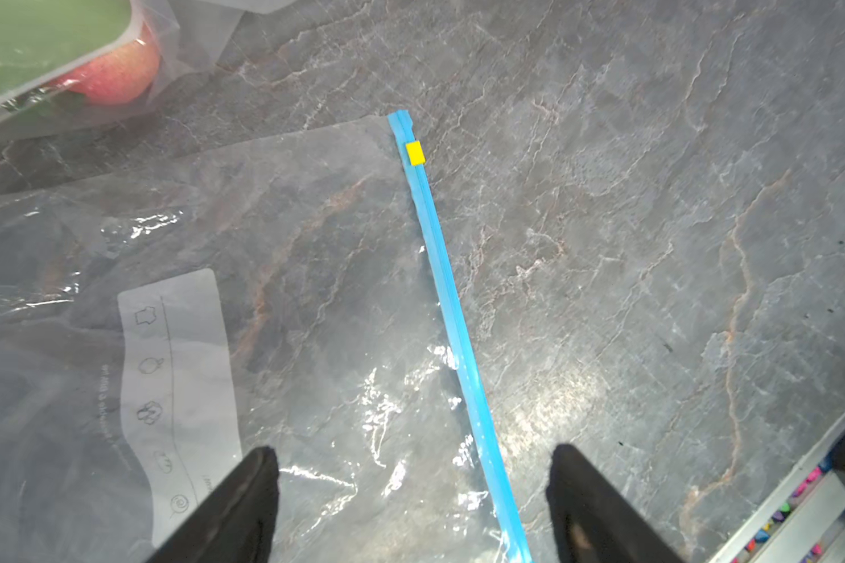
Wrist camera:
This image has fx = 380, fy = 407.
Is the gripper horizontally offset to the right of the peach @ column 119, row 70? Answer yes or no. yes
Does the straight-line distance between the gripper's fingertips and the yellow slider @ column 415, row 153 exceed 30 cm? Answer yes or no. no
